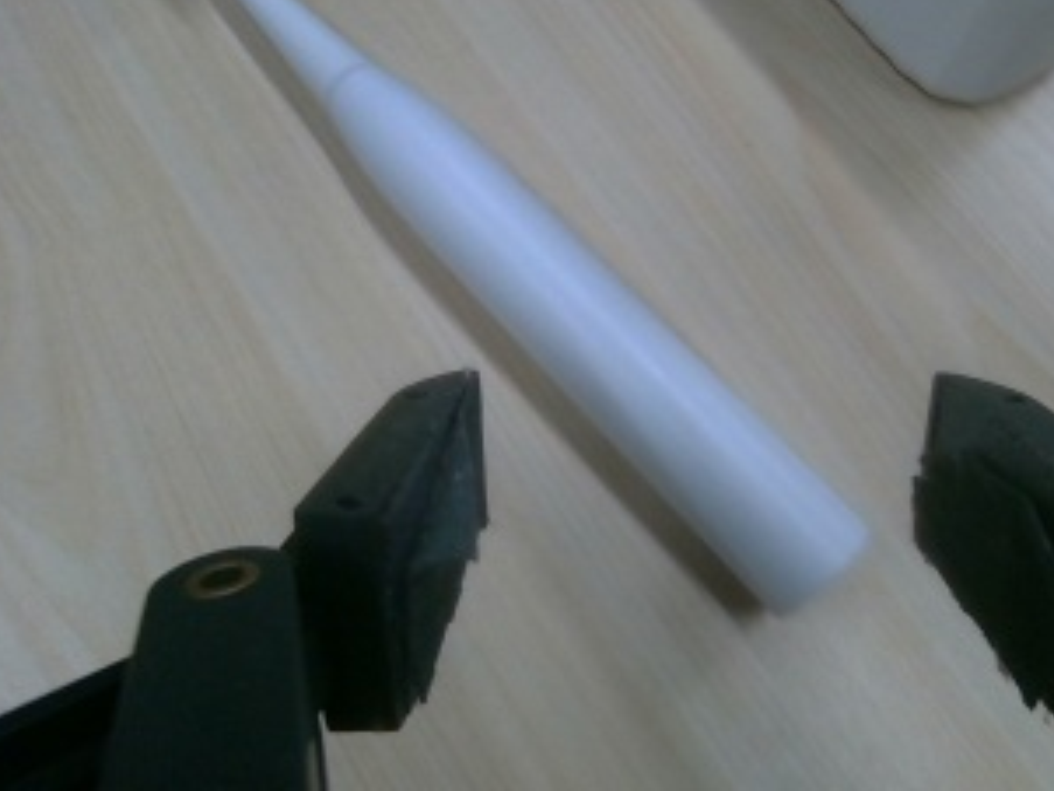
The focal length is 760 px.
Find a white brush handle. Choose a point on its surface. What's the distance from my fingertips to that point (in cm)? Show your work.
Where the fingertips would meet: at (692, 414), depth ~ 11.2 cm
White brush handle: at (709, 453), depth ~ 14.8 cm
Ahead = object depth - fingertip depth = 14.8 - 11.2 = 3.6 cm
Right of the fingertips ~ 0.6 cm
Down from the fingertips ~ 1.0 cm
Total distance = sqrt(ahead**2 + right**2 + down**2) = sqrt(3.6**2 + 0.6**2 + 1.0**2) = 3.8 cm
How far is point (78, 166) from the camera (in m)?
0.17
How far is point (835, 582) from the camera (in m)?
0.17
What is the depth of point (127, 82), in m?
0.18
